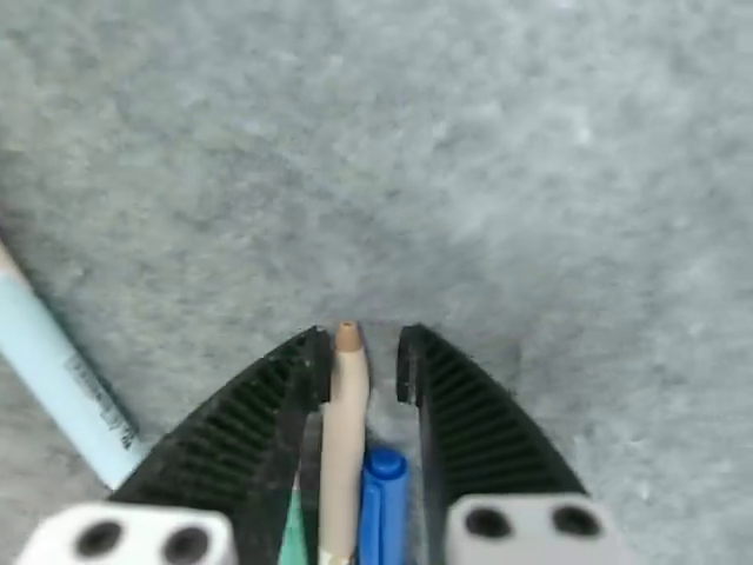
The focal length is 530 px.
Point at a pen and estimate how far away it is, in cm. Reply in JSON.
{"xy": [344, 414], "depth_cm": 13.0}
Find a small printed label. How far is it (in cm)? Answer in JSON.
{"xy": [111, 414], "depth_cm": 13.3}
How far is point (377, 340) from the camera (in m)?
0.127
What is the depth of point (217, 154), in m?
0.111
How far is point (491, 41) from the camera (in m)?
0.101
